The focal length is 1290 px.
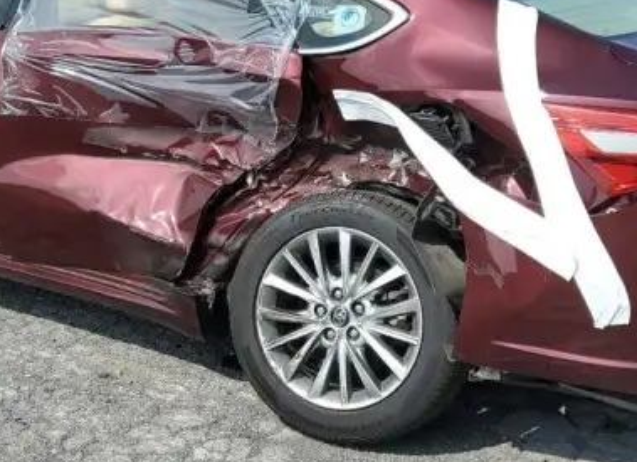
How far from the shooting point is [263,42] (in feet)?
12.8

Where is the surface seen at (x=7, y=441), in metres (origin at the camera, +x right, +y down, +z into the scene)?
(-0.93, 0.63, 3.84)

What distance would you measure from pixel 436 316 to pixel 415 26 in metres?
0.83

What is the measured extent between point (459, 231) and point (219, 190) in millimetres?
798

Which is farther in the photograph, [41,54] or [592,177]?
[41,54]

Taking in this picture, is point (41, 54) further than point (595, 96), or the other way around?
point (41, 54)

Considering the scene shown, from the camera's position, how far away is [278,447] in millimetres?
3902

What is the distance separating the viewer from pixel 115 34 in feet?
13.7

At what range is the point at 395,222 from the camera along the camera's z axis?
3.66 m

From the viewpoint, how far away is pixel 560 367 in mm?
3536

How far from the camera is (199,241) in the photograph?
13.4ft

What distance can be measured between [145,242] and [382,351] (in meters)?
0.87

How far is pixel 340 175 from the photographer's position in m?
3.86

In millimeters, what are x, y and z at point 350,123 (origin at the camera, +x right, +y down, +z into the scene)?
(94, -318, 3799)

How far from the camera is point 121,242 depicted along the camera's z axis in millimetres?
4190

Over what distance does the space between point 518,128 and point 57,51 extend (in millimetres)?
1635

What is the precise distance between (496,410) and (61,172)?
1621 millimetres

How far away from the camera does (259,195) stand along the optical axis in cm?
398

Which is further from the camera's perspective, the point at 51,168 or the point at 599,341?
the point at 51,168

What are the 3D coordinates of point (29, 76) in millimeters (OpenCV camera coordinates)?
(-978, -522, 4284)

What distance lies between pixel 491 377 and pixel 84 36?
1727mm
